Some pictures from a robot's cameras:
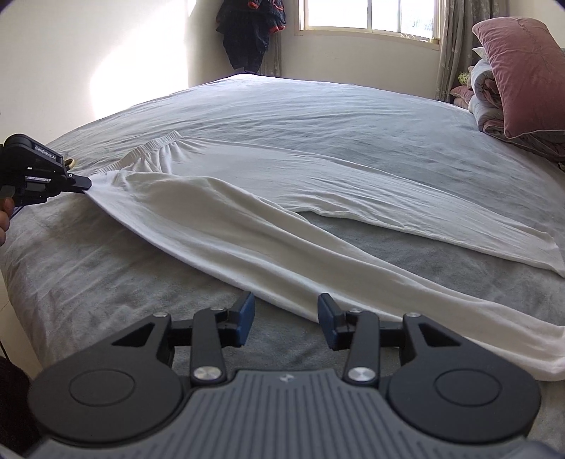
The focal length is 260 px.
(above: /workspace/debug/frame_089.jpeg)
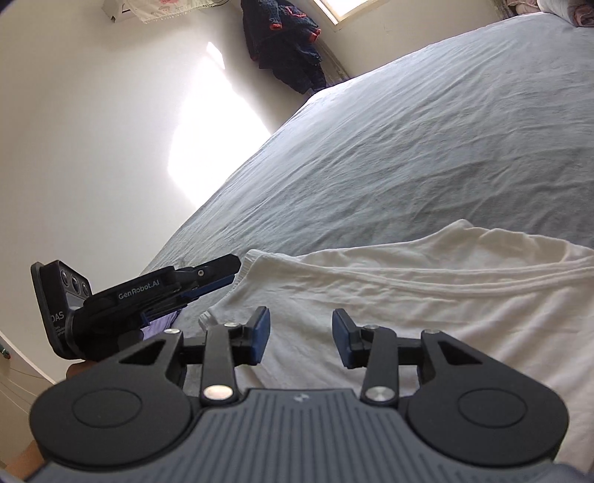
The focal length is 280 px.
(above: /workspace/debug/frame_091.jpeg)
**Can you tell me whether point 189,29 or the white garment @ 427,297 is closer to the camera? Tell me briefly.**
The white garment @ 427,297, it seems.

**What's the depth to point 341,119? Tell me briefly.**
0.827 m.

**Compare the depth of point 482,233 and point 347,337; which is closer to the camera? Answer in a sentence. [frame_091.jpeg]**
Point 347,337 is the nearer one.

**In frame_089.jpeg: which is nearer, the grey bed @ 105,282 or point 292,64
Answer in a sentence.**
The grey bed @ 105,282 is nearer the lens.

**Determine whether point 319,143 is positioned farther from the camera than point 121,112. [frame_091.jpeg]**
no

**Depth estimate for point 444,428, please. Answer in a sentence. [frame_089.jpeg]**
I'd say 0.034 m.

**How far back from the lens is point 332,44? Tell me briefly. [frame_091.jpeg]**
About 2.125 m.

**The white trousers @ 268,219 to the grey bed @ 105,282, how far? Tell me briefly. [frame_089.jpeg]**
Around 0.166 m, point to point.

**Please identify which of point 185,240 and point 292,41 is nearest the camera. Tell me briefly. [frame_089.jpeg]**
Point 185,240.

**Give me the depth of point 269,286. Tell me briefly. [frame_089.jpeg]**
Close to 0.183 m.

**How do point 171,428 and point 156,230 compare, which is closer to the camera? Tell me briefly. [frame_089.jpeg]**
point 171,428

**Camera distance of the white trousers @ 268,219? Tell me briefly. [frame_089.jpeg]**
Roughly 0.251 m.

